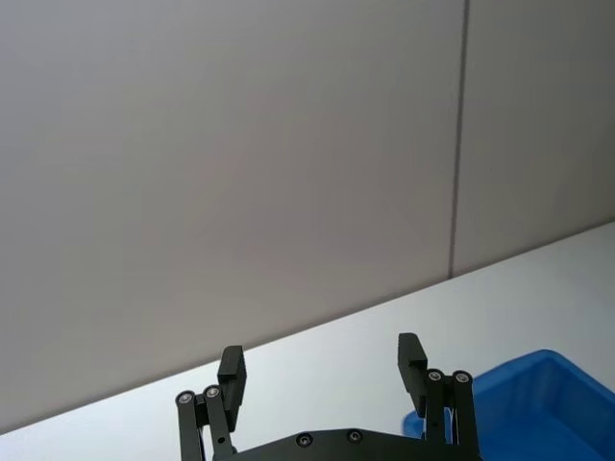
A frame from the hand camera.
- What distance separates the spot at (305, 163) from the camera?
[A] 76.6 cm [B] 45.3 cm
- [B]
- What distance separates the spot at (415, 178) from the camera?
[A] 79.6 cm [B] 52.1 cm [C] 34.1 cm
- [B]
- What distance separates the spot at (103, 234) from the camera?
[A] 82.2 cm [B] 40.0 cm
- [B]
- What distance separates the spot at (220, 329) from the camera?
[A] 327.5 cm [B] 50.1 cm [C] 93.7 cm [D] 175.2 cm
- [B]
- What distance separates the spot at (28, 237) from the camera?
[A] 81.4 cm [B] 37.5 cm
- [B]
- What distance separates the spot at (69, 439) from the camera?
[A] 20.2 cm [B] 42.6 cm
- [B]
